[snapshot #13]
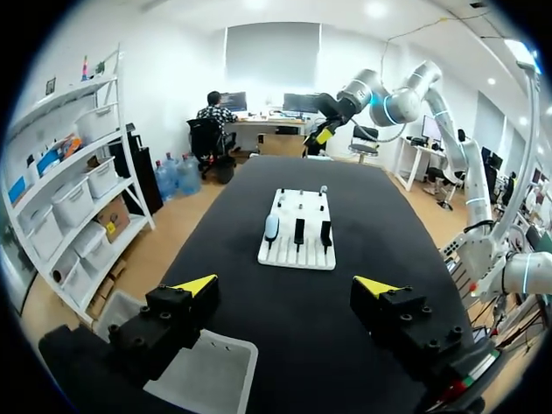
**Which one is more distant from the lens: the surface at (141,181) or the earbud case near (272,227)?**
It would be the surface at (141,181).

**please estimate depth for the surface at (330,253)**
Estimated at 37.2 cm.

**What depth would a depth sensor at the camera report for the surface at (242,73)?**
Its depth is about 241.4 cm.

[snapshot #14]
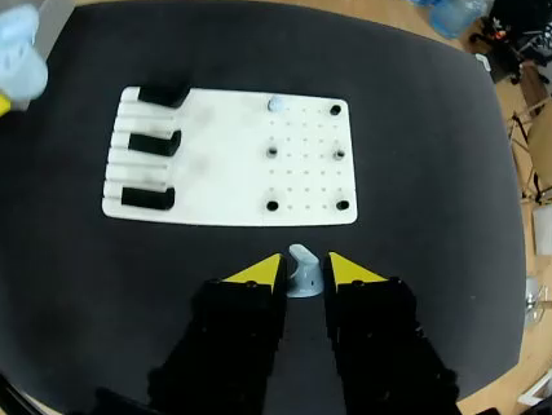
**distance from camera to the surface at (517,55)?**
That's 106.2 cm.

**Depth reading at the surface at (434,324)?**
That's 30.9 cm.

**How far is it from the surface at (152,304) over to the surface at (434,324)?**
That's roughly 35.7 cm.

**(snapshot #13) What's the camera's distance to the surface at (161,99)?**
Maybe 170.9 cm.

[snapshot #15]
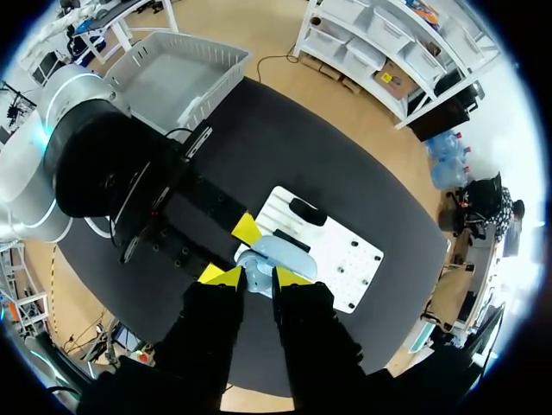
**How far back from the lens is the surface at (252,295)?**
Maybe 31.5 cm.

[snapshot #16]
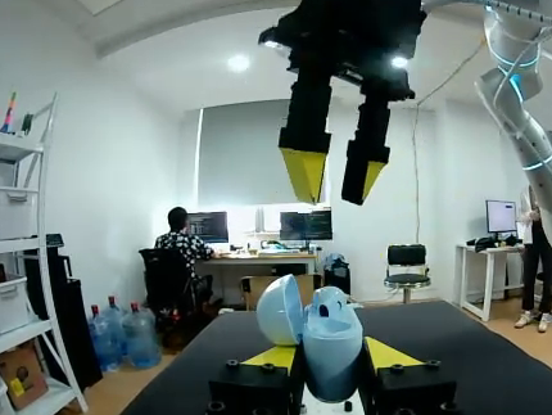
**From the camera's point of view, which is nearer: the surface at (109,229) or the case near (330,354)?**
That would be the case near (330,354).

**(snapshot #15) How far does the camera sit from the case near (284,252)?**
11.0 cm or so.

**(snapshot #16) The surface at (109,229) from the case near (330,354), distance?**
Just about 251.2 cm.

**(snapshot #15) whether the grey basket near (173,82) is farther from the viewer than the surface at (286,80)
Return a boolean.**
False

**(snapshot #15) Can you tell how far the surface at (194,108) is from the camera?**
Its depth is about 25.6 cm.

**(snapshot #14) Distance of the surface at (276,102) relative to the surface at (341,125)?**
Best guess: 9.1 cm.

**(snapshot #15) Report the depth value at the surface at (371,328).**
33.2 cm or so.

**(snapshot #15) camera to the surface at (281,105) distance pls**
It's 35.8 cm away.

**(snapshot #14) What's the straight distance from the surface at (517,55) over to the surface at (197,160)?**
About 206.4 cm.

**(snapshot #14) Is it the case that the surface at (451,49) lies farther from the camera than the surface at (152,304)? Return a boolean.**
True

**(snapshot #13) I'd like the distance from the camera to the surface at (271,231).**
About 37.8 cm from the camera.

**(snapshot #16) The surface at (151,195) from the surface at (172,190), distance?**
roughly 42.6 cm

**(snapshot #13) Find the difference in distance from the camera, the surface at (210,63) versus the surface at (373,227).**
by 188.1 cm

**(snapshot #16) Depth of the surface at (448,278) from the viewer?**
The camera is 248.9 cm from the surface at (448,278).

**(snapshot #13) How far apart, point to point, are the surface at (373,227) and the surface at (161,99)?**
Straight line: 255.8 cm.

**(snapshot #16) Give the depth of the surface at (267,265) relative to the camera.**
Roughly 275.8 cm from the viewpoint.

